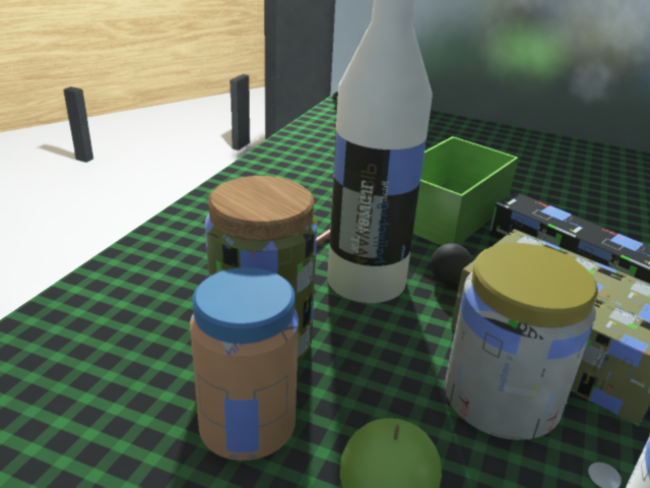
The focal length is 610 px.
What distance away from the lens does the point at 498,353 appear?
0.384 meters

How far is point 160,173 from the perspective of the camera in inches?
95.31

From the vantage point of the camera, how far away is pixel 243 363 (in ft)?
1.148

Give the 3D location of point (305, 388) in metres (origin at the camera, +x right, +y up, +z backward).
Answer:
(-0.015, -0.109, -0.457)

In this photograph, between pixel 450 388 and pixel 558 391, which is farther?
pixel 450 388

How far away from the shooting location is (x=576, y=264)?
40.5cm

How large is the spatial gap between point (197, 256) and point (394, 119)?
253 mm

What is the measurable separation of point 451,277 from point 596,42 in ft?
1.767

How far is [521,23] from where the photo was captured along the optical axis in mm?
907

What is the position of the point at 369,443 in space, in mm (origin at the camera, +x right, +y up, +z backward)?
(26, -115, -348)

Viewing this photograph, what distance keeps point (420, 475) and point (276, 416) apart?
0.098 meters

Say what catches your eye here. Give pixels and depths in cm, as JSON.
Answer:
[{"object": "bin", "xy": [458, 175], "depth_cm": 75.7}, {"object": "coin", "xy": [604, 476], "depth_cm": 39.4}, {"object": "ball", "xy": [450, 262], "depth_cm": 55.7}, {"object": "jar", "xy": [245, 362], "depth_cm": 35.0}]

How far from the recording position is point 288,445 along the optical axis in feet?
1.350

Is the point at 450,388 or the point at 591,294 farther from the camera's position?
the point at 450,388

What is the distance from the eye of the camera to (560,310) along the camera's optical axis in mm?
361

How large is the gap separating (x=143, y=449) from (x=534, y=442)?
10.50 inches

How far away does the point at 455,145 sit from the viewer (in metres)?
0.744
